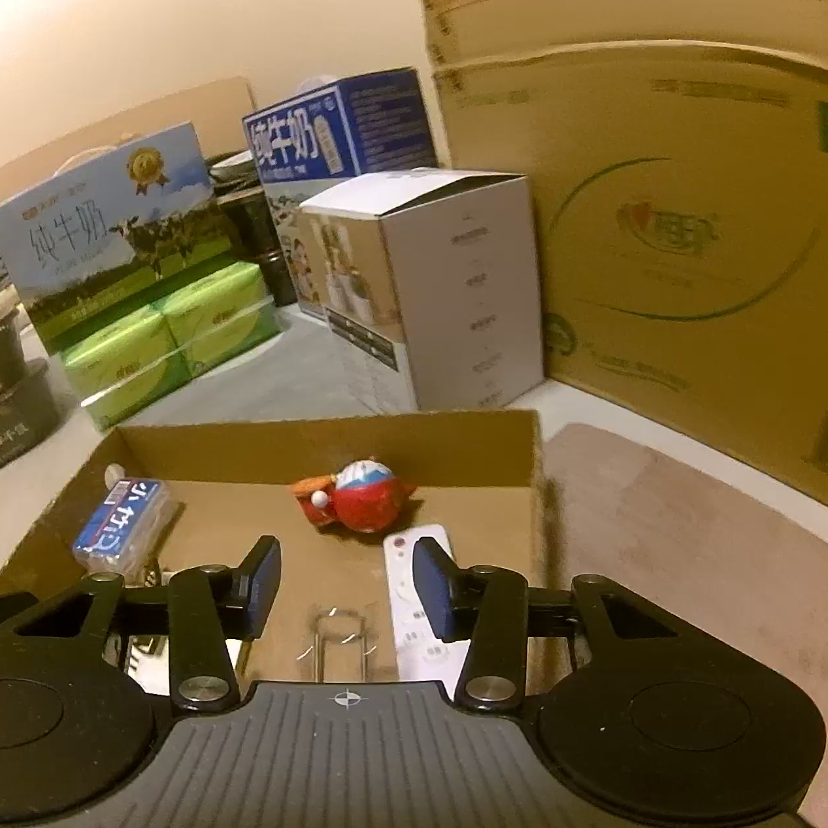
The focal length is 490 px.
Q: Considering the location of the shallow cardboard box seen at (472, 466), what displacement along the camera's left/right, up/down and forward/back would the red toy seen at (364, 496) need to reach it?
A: 7.2 centimeters right, 1.5 centimeters up and 2.4 centimeters forward
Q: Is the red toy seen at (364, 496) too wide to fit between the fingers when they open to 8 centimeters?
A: nope
